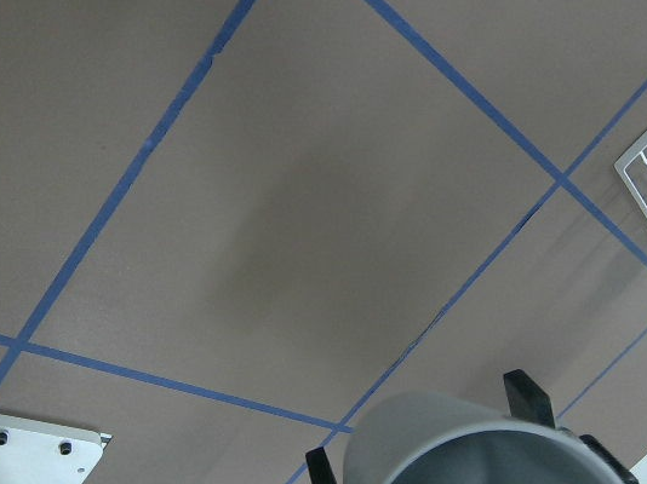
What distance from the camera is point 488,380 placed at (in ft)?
2.549

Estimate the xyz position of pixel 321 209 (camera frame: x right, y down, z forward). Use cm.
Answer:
(-0.2, -2.9, 51.5)

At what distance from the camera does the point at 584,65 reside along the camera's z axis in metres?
0.543

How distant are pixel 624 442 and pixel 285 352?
0.821 metres

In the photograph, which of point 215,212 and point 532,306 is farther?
point 532,306

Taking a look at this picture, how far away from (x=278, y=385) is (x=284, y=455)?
0.417 ft

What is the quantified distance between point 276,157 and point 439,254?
0.749 ft

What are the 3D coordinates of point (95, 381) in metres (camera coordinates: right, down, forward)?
(-0.213, 0.130, 0.519)

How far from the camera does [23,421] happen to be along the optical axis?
50.7cm

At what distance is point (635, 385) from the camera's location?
0.961 meters

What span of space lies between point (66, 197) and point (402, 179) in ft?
0.957

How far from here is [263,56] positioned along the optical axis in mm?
420

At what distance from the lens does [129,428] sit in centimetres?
56.8

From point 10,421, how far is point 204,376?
177 mm

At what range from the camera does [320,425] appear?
68.6 cm

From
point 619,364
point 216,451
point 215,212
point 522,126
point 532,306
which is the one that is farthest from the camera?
point 619,364

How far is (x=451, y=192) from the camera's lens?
1.854 ft

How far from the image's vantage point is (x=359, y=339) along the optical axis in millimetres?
628

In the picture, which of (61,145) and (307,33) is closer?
(61,145)

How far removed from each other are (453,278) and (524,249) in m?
0.093

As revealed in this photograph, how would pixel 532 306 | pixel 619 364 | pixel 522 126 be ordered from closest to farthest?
1. pixel 522 126
2. pixel 532 306
3. pixel 619 364

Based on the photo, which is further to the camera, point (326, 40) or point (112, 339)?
point (112, 339)

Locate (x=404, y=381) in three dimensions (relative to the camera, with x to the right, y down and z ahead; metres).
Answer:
(0.100, 0.175, 0.704)
